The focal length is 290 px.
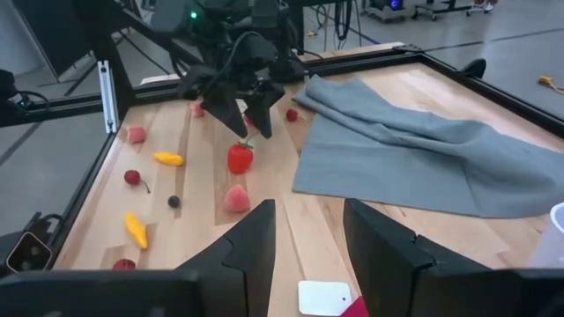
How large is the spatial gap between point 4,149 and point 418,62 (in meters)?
2.66

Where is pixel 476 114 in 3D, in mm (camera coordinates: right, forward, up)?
(354, 517, 84)

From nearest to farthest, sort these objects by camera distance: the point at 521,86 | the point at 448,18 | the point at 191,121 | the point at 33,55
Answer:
the point at 191,121
the point at 521,86
the point at 33,55
the point at 448,18

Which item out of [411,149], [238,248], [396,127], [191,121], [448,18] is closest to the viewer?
[238,248]

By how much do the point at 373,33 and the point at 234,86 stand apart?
4216 mm

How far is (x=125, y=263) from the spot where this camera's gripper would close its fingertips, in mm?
276

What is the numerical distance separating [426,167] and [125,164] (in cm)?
46.9

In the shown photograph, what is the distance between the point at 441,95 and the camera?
0.58 m

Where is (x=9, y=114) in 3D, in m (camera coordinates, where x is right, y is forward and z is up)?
(-0.584, 0.605, 0.098)

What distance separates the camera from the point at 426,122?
1.553ft

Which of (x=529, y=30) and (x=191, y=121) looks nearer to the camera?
(x=191, y=121)

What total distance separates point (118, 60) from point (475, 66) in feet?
2.50

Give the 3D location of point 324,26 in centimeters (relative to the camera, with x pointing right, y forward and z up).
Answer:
(61.5, 415.0, 194.2)

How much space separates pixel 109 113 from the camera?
56.9 centimetres

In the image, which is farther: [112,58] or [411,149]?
[112,58]

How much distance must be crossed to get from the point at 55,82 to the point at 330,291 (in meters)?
4.18

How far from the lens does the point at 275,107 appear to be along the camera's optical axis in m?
0.59

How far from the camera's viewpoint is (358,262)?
9.0 cm

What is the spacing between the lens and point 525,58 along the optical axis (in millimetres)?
2915

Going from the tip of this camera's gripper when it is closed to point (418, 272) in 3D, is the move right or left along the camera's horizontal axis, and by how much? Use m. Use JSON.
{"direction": "right", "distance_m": 0.017}

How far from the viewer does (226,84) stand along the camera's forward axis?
0.39 m

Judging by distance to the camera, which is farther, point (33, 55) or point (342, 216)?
point (33, 55)

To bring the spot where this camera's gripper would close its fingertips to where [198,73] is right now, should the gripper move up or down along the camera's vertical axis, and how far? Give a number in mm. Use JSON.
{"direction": "up", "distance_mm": 128}

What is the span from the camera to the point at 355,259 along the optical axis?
0.09 meters

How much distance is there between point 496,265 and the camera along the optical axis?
0.28 m

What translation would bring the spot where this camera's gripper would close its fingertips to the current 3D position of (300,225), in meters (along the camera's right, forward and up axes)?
(0.011, 0.236, -0.061)

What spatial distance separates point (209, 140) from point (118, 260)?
0.815 ft
